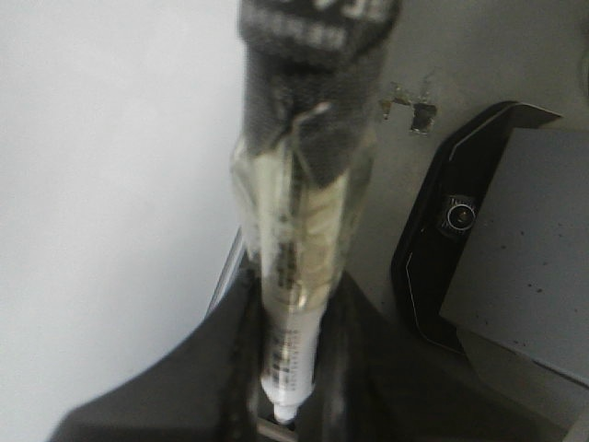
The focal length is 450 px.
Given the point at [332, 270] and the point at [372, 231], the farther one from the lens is the point at [372, 231].
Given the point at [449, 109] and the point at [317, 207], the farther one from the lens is the point at [449, 109].
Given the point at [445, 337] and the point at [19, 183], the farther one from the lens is the point at [445, 337].
